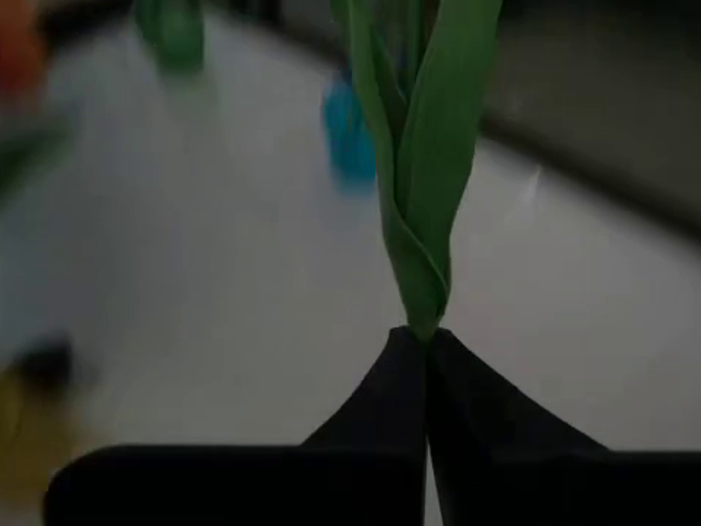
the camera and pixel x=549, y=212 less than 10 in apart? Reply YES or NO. NO
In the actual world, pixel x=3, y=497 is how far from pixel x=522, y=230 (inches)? 17.1
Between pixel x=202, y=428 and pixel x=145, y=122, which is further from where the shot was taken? pixel x=145, y=122
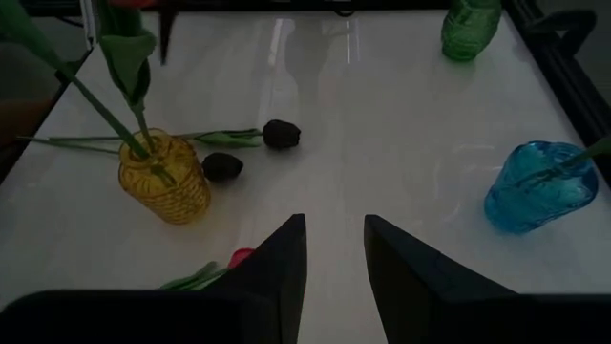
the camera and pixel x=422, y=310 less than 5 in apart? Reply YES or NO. YES
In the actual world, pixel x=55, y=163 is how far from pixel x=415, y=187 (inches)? 17.5
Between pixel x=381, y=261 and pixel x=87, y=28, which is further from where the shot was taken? pixel x=87, y=28
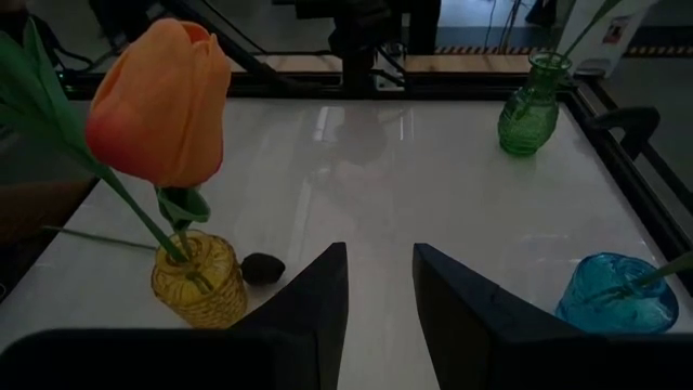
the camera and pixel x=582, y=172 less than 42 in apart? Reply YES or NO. YES
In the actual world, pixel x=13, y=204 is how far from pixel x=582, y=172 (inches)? 30.4
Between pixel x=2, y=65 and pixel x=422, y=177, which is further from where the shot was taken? pixel x=422, y=177
